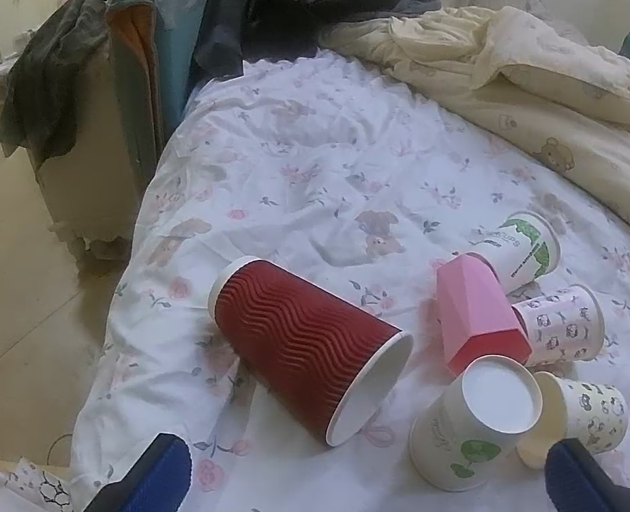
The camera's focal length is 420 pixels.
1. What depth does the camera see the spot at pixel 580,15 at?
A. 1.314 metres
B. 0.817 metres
A.
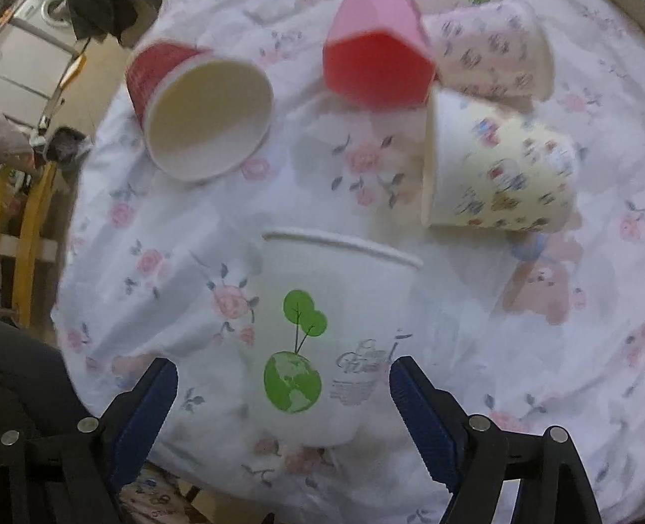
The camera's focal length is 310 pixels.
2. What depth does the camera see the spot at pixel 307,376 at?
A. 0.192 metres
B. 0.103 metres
B.
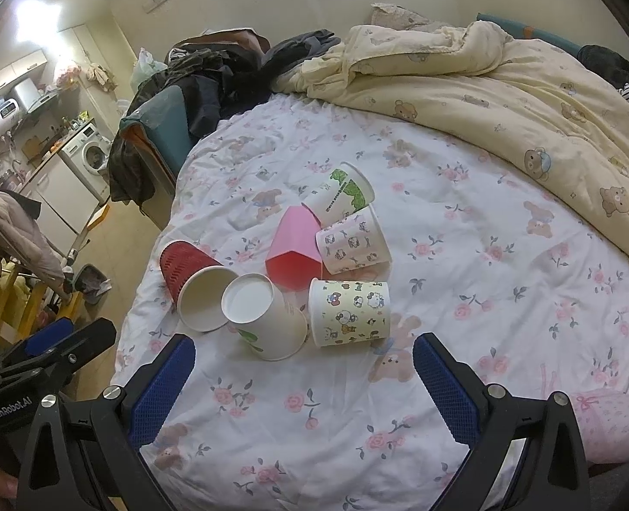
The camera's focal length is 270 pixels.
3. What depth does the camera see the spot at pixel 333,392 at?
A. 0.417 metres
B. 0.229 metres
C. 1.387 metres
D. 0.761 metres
B.
